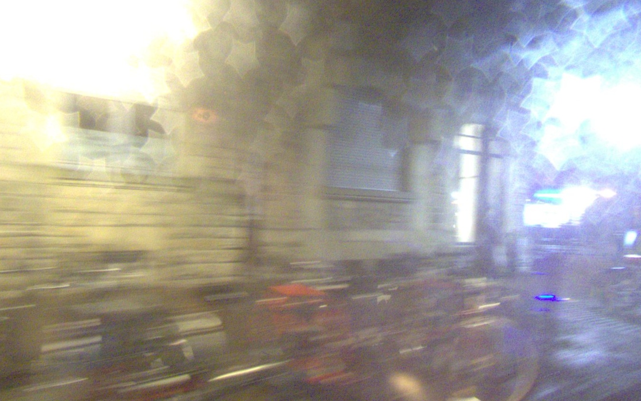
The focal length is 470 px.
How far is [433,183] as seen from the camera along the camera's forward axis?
34.4 ft

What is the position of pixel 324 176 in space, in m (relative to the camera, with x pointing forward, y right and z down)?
(8.97, 0.06, -0.43)

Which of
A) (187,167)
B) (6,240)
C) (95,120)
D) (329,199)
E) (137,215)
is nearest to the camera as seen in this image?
(6,240)

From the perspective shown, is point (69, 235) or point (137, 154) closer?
point (69, 235)

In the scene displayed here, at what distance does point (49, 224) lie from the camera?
5.85m

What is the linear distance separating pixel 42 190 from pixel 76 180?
43cm

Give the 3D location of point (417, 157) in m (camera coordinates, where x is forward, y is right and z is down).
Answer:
(10.28, 2.02, -0.86)

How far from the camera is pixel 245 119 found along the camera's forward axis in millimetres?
8050

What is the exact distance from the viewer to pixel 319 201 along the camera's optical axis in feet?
29.2

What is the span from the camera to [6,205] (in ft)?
18.0

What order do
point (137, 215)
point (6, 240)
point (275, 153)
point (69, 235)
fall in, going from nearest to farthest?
point (6, 240) → point (69, 235) → point (137, 215) → point (275, 153)

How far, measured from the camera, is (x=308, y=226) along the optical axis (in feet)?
28.6

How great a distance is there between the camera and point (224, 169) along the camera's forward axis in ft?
25.3

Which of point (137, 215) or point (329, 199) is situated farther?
point (329, 199)

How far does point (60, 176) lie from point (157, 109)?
196 centimetres

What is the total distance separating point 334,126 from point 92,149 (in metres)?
4.56

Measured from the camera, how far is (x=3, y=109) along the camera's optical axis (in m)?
5.53

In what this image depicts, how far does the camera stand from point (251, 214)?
8.12 metres

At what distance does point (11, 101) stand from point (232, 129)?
128 inches

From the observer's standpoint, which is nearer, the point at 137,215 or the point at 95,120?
the point at 137,215

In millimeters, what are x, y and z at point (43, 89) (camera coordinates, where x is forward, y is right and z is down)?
(5832, -3579, -1386)

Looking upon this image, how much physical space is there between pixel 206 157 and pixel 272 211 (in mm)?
1573

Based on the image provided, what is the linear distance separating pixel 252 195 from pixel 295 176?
0.95 metres
